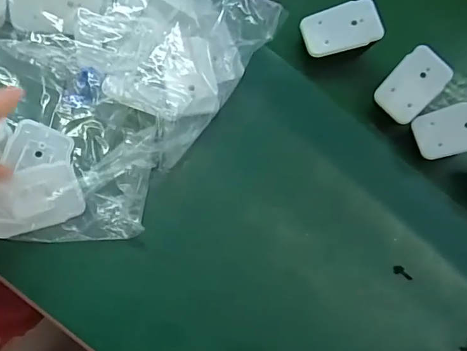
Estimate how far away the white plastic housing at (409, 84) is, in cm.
40.1
